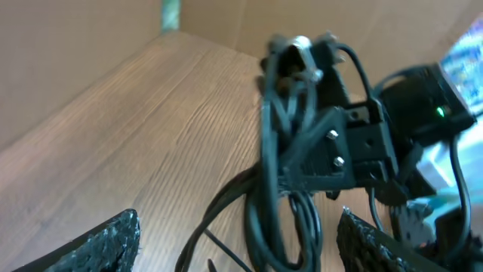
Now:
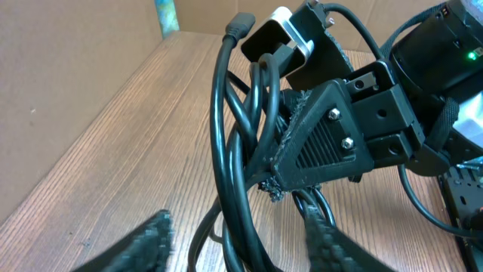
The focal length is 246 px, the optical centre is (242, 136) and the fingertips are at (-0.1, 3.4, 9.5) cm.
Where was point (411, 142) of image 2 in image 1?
[388, 170]
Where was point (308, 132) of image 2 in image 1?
[311, 145]
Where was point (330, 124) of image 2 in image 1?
[327, 142]
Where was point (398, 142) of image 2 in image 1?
[379, 168]
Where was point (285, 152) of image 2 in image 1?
[293, 157]
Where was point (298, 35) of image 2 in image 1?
[313, 62]
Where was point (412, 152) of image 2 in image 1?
[388, 178]
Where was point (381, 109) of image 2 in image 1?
[369, 139]
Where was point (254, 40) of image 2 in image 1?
[282, 59]
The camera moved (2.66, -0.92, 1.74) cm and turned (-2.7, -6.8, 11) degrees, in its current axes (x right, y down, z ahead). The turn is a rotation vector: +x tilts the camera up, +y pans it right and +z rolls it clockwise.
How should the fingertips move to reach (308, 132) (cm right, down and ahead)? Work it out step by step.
Match in image 1: (311, 145)
Lens distortion: small
With the camera's turn undone = (311, 145) rotated by (2.7, 6.8, -11) degrees = (343, 117)
Disparity in x = 343 - 308 = 35 px
Pixels from centre = 343 - 242 = 101 px
Depth = (focal length * move right - pixels from centre * move ahead) / disparity = (246 * 2.66 - 101 * 1.74) / 35 = (654.36 - 175.74) / 35 = 478.62 / 35 = 13.7 cm
Right of the camera = (x - centre x) * depth / focal length = (308 - 242) * 13.7 / 246 = 3.7 cm
Down from the camera = (y - centre y) * depth / focal length = (132 - 136) * 13.7 / 246 = -0.2 cm
From the fingertips = (right, down, depth) - fingertips = (3.7, -0.2, 13.7) - (-0.1, 3.4, 9.5) = (3.8, -3.6, 4.2) cm
Would closing now pinch that exact spot? no
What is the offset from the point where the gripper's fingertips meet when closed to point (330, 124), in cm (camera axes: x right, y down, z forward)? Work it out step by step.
Match in image 1: (327, 142)
Lens distortion: small
With the camera's turn undone = (327, 142) rotated by (2.7, 6.8, -11) degrees = (360, 110)
Disparity in x = 360 - 330 = 30 px
Pixels from centre = 360 - 242 = 118 px
Depth = (focal length * move right - pixels from centre * move ahead) / disparity = (246 * 2.66 - 118 * 1.74) / 30 = (654.36 - 205.32) / 30 = 449.04 / 30 = 15.0 cm
Right of the camera = (x - centre x) * depth / focal length = (330 - 242) * 15.0 / 246 = 5.4 cm
Down from the camera = (y - centre y) * depth / focal length = (124 - 136) * 15.0 / 246 = -0.7 cm
From the fingertips = (right, down, depth) - fingertips = (5.4, -0.7, 15.0) - (-0.1, 3.4, 9.5) = (5.5, -4.1, 5.5) cm
Would closing now pinch that exact spot? no
